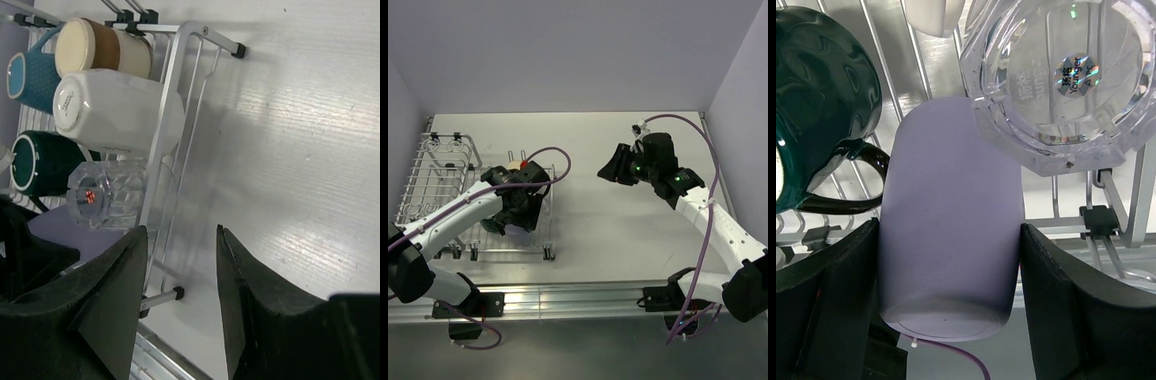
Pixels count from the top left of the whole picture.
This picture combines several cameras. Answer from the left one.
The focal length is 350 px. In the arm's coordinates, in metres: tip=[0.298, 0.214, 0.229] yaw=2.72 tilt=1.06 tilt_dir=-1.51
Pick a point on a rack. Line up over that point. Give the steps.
Rack: at (176, 95)
Where the gripper would land: (341, 214)
Offset right in the picture ≈ -0.139 m
Offset up in the picture ≈ 0.117 m
Picture right, in the arm's axes = (cos(yaw), sin(yaw)) = (cos(2.72), sin(2.72)) = (-0.912, 0.409)
Picture up, in the arm's axes = (-sin(yaw), cos(yaw)) = (-0.409, -0.912)
Move = offset right × picture right + offset up × picture up = -0.139 × (-0.912, 0.409) + 0.117 × (-0.409, -0.912) = (0.079, -0.164) m
Goal = tip + move = (0.298, 0.214) + (0.079, -0.164) = (0.377, 0.050) m
Length of the move = √(0.079² + (-0.164)²) = 0.182 m
Lined up before moving (within 0.02 m)? 0.182 ≥ 0.02, so no
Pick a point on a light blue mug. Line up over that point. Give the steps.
Light blue mug: at (27, 74)
Where the gripper would land: (341, 214)
Offset right in the picture ≈ -0.282 m
Offset up in the picture ≈ 0.149 m
Picture right, in the arm's axes = (cos(yaw), sin(yaw)) = (cos(2.72), sin(2.72)) = (-0.912, 0.409)
Picture up, in the arm's axes = (-sin(yaw), cos(yaw)) = (-0.409, -0.912)
Move = offset right × picture right + offset up × picture up = -0.282 × (-0.912, 0.409) + 0.149 × (-0.409, -0.912) = (0.196, -0.251) m
Goal = tip + move = (0.298, 0.214) + (0.196, -0.251) = (0.494, -0.037) m
Length of the move = √(0.196² + (-0.251)²) = 0.318 m
Lined up before moving (within 0.02 m)? 0.318 ≥ 0.02, so no
